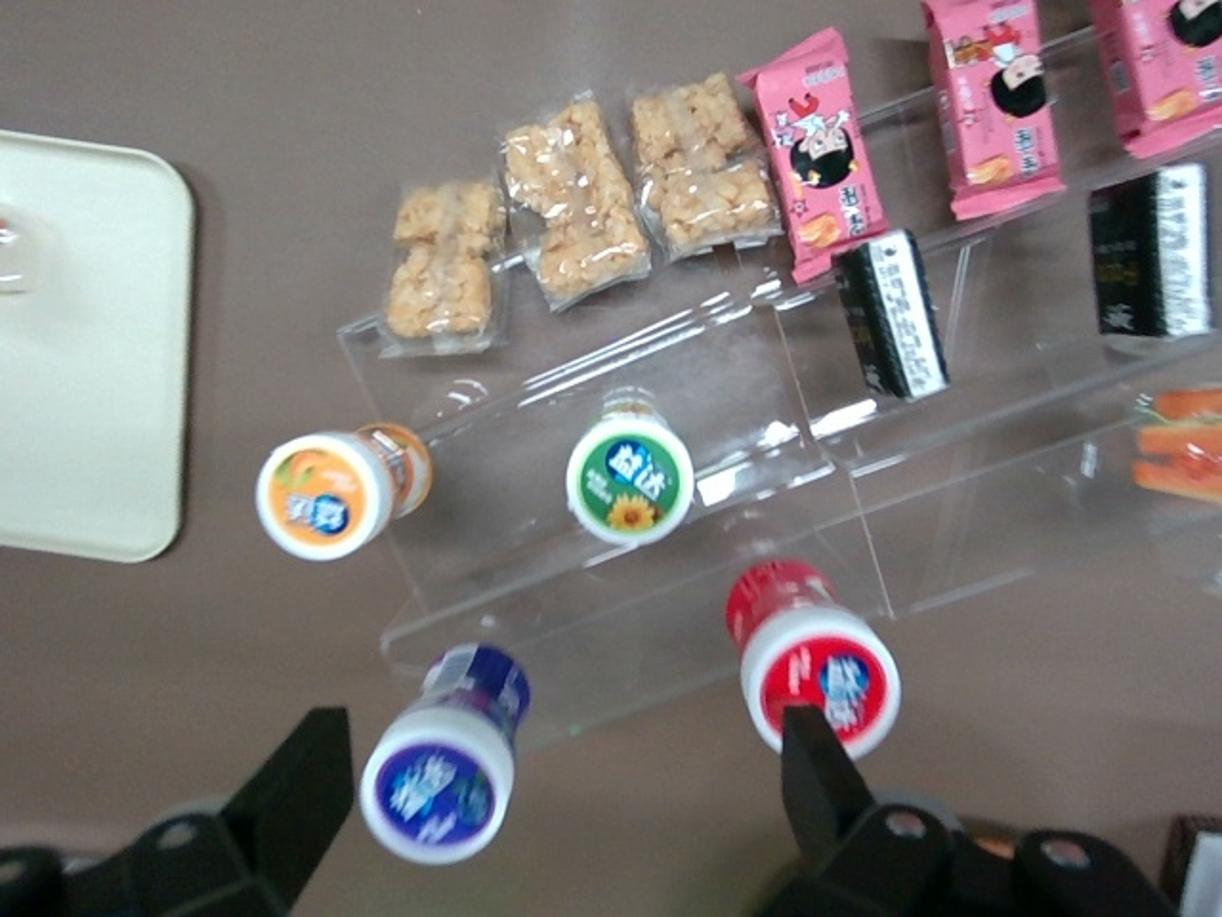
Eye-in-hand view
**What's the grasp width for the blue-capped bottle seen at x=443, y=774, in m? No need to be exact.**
0.05 m

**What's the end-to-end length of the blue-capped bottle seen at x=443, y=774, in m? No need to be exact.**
0.10 m

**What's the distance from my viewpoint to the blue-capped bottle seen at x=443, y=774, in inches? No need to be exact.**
11 in

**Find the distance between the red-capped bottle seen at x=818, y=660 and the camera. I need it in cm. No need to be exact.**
26 cm

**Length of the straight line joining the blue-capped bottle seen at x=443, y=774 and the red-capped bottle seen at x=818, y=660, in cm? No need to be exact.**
14 cm

